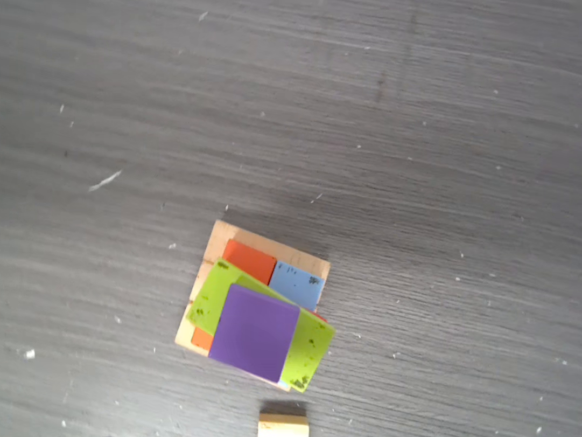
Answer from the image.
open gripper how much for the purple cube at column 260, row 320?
29 millimetres
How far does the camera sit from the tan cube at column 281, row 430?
213 millimetres
